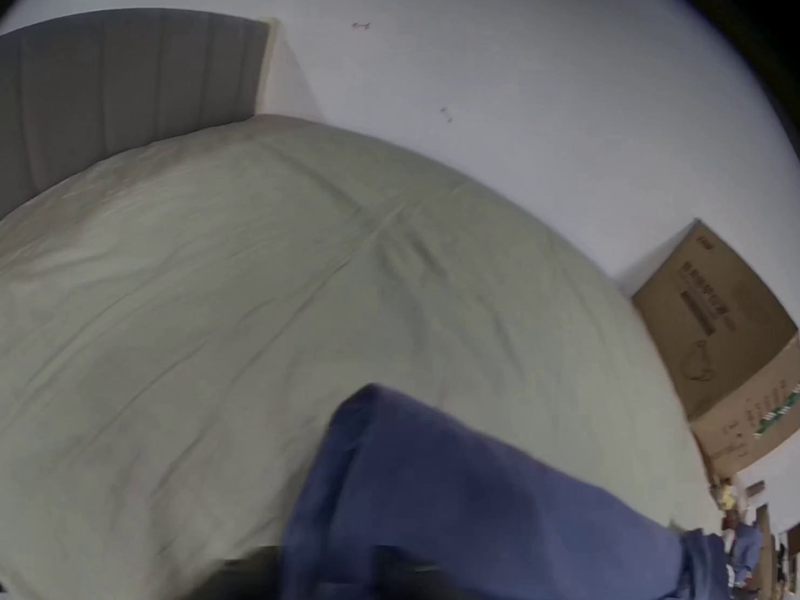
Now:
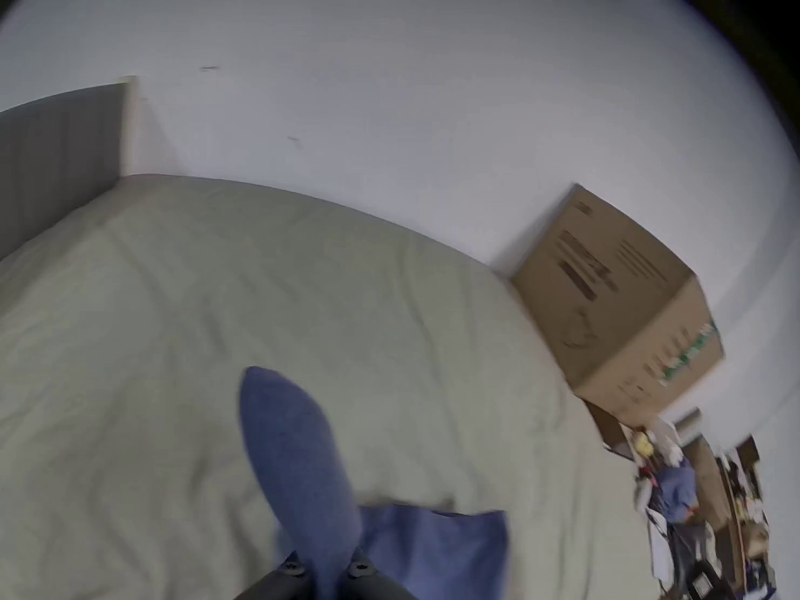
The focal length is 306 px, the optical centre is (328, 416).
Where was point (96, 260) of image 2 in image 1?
[254, 160]
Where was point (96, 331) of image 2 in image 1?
[267, 210]
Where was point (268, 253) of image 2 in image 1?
[440, 201]
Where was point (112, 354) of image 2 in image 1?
[291, 232]
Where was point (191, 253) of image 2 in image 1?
[364, 178]
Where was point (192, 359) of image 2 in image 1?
[394, 263]
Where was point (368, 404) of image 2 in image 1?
[563, 365]
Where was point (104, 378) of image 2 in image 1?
[283, 251]
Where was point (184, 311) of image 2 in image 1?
[373, 220]
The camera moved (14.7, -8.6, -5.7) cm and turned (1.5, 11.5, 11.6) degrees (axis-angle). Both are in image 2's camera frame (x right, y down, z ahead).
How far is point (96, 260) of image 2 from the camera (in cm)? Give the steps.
Same point in image 1: (254, 160)
Lens distortion: too large to triangulate
Depth ≈ 40.6 cm
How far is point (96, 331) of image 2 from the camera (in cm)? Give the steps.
Same point in image 1: (267, 210)
Lens distortion: too large to triangulate
Depth ≈ 33.2 cm
